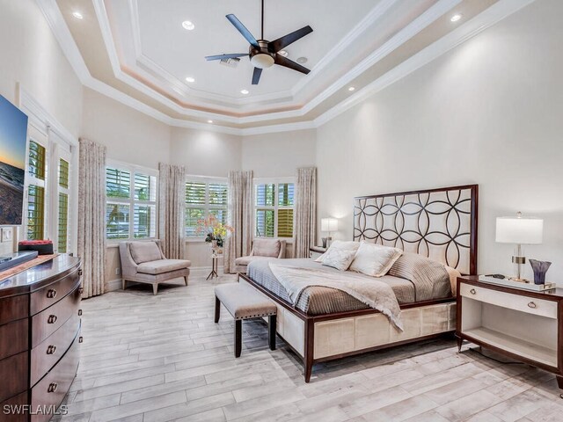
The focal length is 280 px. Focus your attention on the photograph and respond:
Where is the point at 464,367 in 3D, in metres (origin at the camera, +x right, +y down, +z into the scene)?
(1.73, 1.48, 2.68)

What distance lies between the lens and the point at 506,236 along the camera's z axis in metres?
2.62

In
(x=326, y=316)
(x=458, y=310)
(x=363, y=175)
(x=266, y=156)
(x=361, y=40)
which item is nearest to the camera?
(x=326, y=316)

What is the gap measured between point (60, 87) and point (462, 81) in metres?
5.06

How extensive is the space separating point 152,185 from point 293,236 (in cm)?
333

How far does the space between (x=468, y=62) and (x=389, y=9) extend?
115 centimetres

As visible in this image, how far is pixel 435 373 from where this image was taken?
2.58 m

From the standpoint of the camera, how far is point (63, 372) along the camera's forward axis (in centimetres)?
199

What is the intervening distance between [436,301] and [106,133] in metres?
5.79

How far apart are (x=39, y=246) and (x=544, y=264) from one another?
14.5 feet

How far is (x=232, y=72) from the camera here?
5.13m

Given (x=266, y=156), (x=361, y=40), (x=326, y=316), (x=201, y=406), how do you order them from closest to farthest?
(x=201, y=406) < (x=326, y=316) < (x=361, y=40) < (x=266, y=156)

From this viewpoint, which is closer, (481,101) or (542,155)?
(542,155)

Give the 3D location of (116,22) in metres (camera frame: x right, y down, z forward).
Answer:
(-2.11, -2.42, 3.63)

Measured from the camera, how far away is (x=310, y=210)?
6.50m

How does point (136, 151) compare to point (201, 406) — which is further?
point (136, 151)

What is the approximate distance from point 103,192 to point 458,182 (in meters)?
5.53

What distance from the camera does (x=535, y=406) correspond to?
2133 mm

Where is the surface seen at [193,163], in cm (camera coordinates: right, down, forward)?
(-210, -114, 673)

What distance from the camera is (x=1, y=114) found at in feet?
6.81

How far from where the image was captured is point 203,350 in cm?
296

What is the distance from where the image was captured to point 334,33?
404 centimetres

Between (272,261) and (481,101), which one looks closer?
(481,101)
